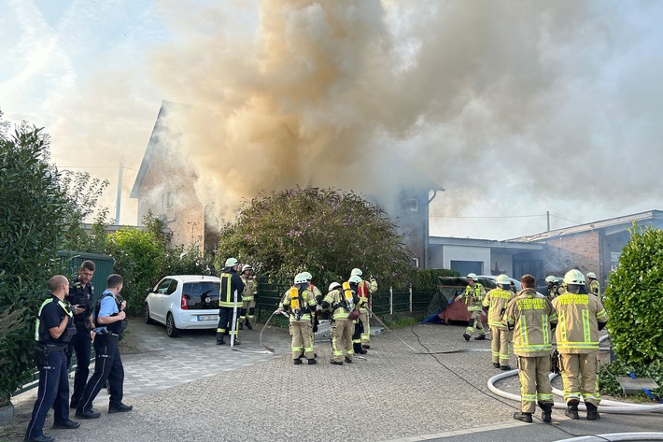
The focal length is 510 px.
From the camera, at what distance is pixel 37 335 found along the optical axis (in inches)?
195

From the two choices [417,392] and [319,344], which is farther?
[319,344]

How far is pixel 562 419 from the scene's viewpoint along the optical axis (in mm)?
5930

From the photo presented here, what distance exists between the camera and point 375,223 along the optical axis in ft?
46.2

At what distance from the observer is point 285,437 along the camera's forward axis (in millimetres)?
4934

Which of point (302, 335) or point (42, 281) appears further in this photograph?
point (302, 335)

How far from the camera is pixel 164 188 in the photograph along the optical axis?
22109mm

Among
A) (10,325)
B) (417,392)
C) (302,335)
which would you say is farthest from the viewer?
(302,335)

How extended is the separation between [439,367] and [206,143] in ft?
36.5

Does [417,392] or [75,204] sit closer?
[417,392]

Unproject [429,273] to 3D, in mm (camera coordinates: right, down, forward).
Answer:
(3317, 1778, 17406)

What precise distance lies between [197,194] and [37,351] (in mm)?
13803

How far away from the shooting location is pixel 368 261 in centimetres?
1338

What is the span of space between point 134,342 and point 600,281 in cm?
1965

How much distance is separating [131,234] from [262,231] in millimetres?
3703

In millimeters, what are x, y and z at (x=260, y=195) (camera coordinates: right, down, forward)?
(-2225, -796, 16156)

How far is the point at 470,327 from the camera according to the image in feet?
40.2

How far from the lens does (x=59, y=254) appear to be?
622 centimetres

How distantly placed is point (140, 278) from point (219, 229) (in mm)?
4292

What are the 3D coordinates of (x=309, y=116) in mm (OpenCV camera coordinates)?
(-676, -3223, 15781)

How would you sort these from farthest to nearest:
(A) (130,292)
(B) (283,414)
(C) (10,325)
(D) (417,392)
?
(A) (130,292), (D) (417,392), (B) (283,414), (C) (10,325)

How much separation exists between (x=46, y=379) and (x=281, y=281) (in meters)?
8.89

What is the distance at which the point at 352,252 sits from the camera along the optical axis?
43.0ft
